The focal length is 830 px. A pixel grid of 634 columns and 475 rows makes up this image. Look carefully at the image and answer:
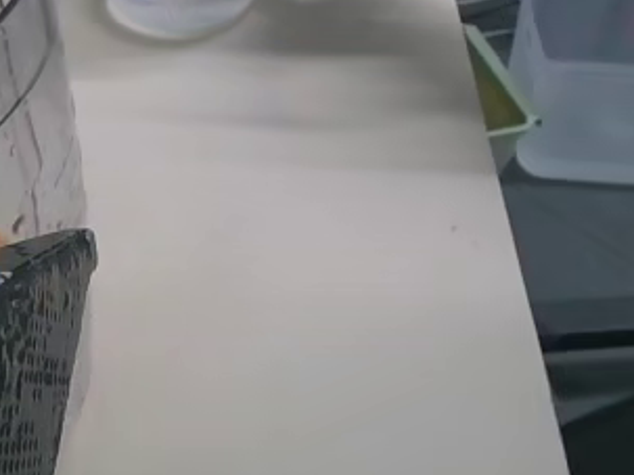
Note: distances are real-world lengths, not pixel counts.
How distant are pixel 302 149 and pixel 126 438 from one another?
6.08 inches

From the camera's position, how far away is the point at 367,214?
34.9 cm

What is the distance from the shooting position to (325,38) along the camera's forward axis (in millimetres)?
426

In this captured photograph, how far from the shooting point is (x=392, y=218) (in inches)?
13.72

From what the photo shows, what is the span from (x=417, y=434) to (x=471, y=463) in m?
0.02

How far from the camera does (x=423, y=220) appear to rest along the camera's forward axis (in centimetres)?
34.9

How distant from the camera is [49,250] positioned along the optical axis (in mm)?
85

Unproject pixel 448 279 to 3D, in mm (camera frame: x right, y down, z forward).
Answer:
(52, 16, 330)

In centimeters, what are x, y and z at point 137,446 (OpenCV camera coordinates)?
(-6.0, 6.9, 27.5)

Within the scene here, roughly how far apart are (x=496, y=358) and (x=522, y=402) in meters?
0.02

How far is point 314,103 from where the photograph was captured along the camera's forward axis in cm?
39.3

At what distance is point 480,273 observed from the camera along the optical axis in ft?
1.09

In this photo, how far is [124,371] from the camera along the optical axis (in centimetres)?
29.3

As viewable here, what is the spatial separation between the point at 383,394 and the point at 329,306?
0.137 feet

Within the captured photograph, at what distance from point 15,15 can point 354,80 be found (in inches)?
10.87

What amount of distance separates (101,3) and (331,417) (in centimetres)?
27.1

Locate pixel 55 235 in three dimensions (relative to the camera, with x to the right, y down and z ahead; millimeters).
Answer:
(-29, 0, 91)

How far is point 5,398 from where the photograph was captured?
0.07 metres
